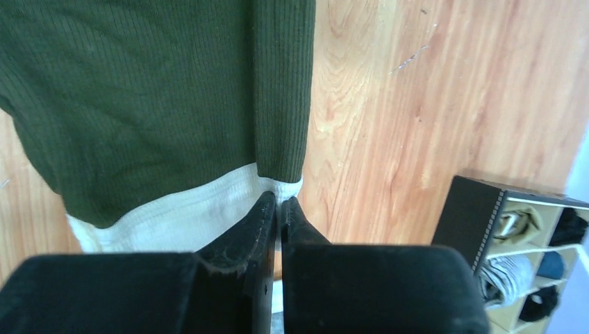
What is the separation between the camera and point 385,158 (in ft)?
0.75

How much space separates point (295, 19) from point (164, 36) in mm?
58

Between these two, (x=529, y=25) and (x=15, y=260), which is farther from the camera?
(x=529, y=25)

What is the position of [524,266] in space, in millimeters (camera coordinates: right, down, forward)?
(250, 108, 317)

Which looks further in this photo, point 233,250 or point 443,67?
point 443,67

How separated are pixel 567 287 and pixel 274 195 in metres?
0.59

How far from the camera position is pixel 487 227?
0.26m

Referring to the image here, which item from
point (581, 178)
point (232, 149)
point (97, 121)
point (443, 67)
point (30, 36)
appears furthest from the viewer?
point (581, 178)

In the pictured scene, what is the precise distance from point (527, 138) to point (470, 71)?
17.6cm

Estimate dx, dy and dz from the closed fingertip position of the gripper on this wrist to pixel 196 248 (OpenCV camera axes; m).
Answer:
(-0.047, 0.028, 0.016)

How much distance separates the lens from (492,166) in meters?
0.33

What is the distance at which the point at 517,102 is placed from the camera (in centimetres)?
32.3

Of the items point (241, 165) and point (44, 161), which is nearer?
point (44, 161)

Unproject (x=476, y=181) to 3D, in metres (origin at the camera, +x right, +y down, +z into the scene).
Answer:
(0.172, 0.015, 0.274)

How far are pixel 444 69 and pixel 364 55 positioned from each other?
0.09m

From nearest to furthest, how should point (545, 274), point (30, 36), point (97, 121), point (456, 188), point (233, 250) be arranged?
1. point (233, 250)
2. point (30, 36)
3. point (97, 121)
4. point (456, 188)
5. point (545, 274)

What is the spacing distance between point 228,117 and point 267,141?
0.03 m

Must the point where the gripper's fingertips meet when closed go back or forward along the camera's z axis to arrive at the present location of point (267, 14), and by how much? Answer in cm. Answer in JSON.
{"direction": "back", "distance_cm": 2.0}

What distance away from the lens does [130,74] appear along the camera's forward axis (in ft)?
0.42

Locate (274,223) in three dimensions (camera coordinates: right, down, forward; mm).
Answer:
(-6, 22, 113)

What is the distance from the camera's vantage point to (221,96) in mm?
150

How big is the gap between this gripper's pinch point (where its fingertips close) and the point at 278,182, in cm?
1.0

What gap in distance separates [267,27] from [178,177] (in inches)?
3.36

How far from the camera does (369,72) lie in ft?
0.65

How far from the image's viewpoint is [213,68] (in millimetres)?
144

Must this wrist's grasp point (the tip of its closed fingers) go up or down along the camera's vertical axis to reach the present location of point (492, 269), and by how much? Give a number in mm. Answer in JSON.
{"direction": "down", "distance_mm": 81}

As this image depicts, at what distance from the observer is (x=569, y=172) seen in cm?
48.8
